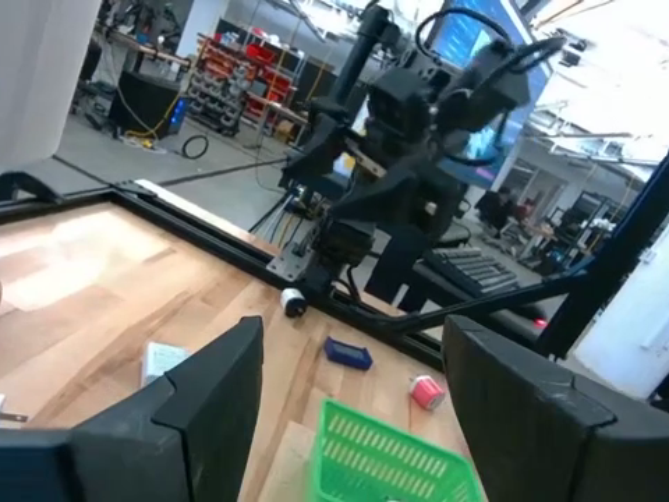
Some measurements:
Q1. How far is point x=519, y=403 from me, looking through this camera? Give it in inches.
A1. approximately 2.9 in

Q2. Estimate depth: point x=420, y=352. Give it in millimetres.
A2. approximately 713 mm

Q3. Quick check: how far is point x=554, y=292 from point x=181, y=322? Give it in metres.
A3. approximately 0.523 m

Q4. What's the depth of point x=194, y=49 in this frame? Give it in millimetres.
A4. approximately 4696 mm

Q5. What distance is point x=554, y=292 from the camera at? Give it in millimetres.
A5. approximately 673 mm

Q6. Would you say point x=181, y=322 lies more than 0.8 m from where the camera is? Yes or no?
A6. no

